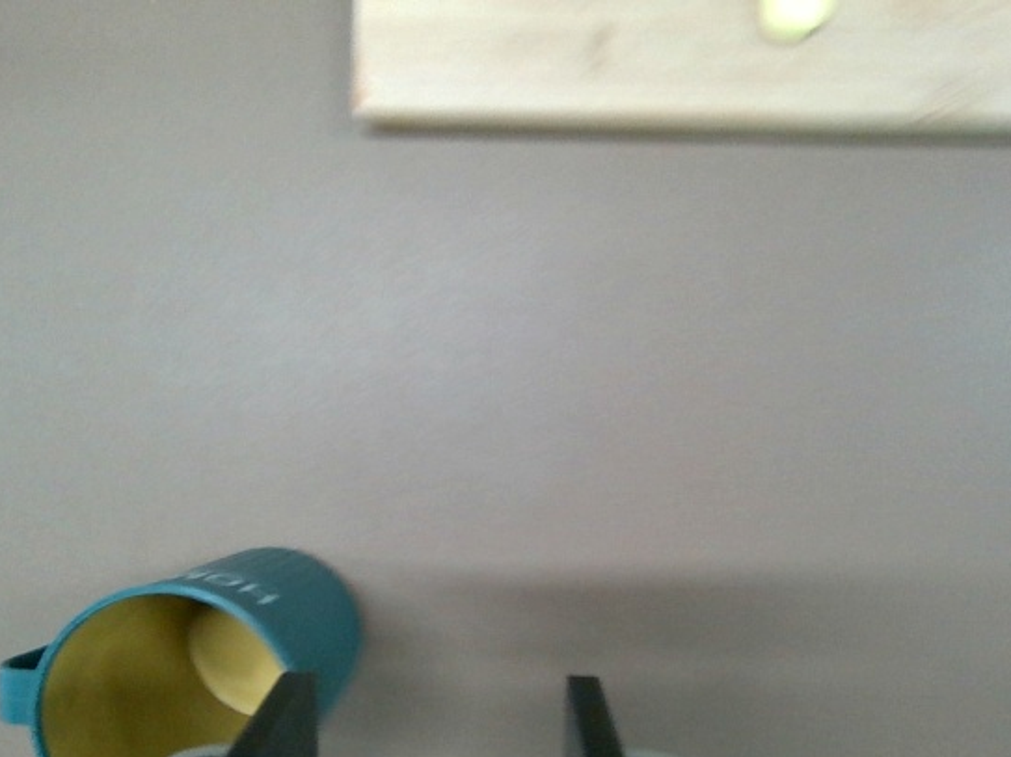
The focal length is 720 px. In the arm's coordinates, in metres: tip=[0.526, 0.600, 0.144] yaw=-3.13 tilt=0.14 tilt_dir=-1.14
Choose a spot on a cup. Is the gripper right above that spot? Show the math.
Cup: at (162, 670)
Going straight down, the gripper lands at: (483, 594)
Error right in the picture ≈ -0.125 m
Error up in the picture ≈ -0.025 m
Picture right, in the arm's axes = (cos(yaw), sin(yaw)) = (cos(-3.13), sin(-3.13)) = (-1.000, -0.012)
Picture up, in the arm's axes = (-sin(yaw), cos(yaw)) = (0.012, -1.000)
Move = error right * picture right + error up * picture up = -0.125 * (-1.000, -0.012) + (-0.025) * (0.012, -1.000) = (0.125, 0.027) m
Target = tip + move = (0.526, 0.600) + (0.125, 0.027) = (0.651, 0.627) m
Distance to move = sqrt(0.125^2 + 0.027^2) = 0.128 m
Lined up (within 0.02 m)? 0.128 >= 0.02, so no
